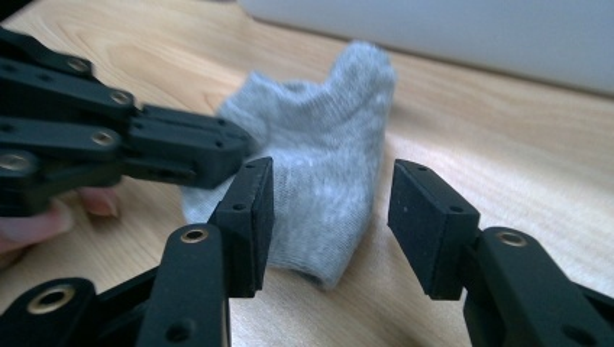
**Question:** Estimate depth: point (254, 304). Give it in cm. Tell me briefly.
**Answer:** In camera coordinates, point (254, 304) has a depth of 11.3 cm.

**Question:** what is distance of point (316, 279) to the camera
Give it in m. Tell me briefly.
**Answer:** The range from the camera to point (316, 279) is 0.112 m.

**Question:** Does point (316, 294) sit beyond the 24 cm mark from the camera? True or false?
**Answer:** false

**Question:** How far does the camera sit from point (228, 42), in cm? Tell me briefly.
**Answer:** Point (228, 42) sits 20.8 cm from the camera.

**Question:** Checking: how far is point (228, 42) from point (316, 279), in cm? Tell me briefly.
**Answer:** The distance of point (228, 42) from point (316, 279) is about 16.7 cm.

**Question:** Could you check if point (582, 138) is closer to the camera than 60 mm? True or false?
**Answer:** false

